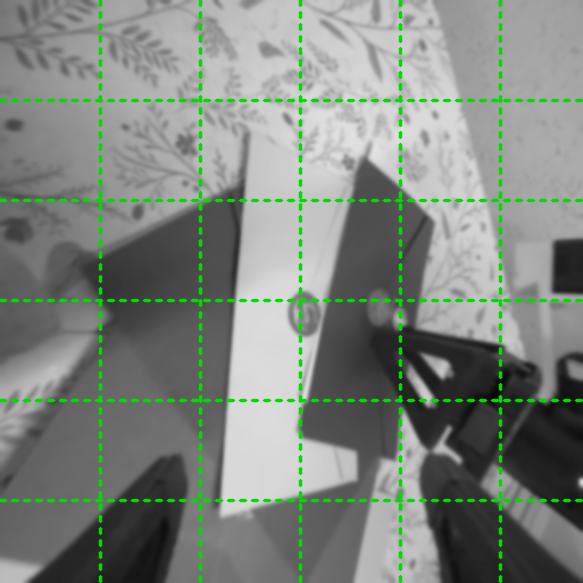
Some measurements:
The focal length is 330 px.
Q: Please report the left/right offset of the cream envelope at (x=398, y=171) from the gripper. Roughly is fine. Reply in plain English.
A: Compared with the fingertips, the cream envelope at (x=398, y=171) sits off to the side by 8 cm to the right.
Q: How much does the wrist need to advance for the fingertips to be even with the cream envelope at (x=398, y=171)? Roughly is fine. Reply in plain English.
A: Along the tool axis, the cream envelope at (x=398, y=171) sits beyond the tool tip by 26 cm.
